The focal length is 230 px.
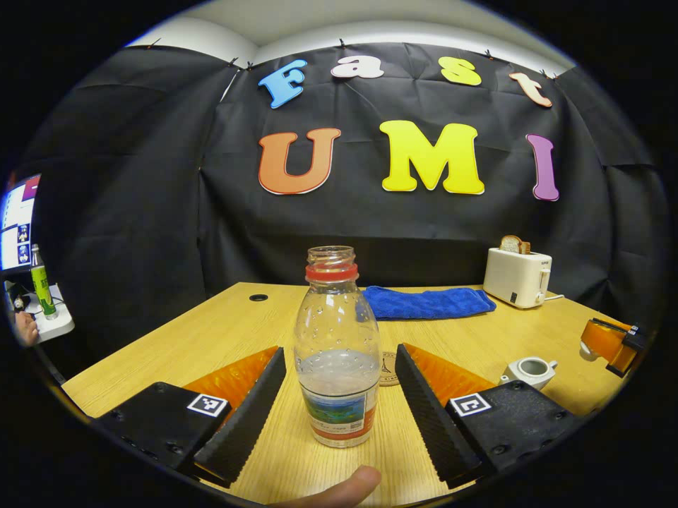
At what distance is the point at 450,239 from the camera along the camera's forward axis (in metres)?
0.619

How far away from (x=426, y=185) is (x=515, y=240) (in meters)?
0.333

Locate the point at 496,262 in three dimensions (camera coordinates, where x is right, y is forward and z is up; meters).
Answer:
(0.460, 0.536, -0.028)

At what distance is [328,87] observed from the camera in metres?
0.641

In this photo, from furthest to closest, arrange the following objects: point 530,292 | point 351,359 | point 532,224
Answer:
point 532,224 → point 530,292 → point 351,359

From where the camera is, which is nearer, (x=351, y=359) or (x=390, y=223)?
(x=351, y=359)

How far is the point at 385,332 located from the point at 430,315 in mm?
118

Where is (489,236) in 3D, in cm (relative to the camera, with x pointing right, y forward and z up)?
(48.1, 60.2, 6.8)

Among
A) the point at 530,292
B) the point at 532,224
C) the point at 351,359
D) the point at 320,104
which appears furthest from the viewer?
the point at 320,104

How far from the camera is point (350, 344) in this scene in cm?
11.1

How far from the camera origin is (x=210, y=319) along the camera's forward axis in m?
0.403

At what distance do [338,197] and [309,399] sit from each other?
2.024 ft

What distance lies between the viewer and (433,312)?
43.2 cm

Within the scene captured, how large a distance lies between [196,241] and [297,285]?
41.8 cm

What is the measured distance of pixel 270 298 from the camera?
0.568 metres

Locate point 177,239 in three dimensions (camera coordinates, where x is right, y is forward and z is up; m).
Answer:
(-0.556, 0.624, 0.058)

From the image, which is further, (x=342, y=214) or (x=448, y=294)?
(x=342, y=214)

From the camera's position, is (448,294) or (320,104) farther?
(320,104)

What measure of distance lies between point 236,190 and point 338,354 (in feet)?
2.459

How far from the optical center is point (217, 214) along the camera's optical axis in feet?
2.387

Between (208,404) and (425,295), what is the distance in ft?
1.693

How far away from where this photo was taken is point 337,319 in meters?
0.111

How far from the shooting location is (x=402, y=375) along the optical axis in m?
0.123
